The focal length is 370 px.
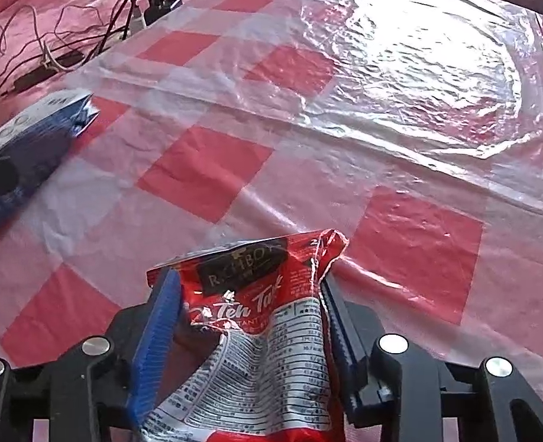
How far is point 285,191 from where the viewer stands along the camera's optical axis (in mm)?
174

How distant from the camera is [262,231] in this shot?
0.16m

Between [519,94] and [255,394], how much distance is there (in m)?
0.26

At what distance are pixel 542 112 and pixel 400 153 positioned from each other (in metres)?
0.13

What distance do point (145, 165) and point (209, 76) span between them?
91mm

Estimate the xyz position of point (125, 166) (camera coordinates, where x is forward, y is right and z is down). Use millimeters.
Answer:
(194, -83, -30)

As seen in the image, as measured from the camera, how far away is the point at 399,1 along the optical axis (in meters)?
0.31

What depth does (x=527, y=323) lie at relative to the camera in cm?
12.1

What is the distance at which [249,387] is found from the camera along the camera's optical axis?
9.3 centimetres

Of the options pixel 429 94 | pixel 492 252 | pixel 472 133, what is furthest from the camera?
pixel 429 94

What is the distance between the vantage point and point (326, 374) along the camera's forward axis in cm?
8.8

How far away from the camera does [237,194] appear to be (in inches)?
6.90

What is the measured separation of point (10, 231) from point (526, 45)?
17.11 inches

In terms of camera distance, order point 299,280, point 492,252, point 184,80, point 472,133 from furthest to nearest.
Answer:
point 184,80 → point 472,133 → point 492,252 → point 299,280

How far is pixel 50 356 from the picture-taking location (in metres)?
0.13

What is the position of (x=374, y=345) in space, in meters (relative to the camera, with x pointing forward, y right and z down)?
(0.081, 0.024, 0.030)

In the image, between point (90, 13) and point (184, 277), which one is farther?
point (90, 13)

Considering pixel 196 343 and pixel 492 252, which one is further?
pixel 492 252

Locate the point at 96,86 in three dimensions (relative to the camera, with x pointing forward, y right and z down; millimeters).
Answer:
(255, -141, -106)

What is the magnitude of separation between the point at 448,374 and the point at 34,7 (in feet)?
4.61

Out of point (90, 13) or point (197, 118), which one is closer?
point (197, 118)

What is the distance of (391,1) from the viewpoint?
312 millimetres

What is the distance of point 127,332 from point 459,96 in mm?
233
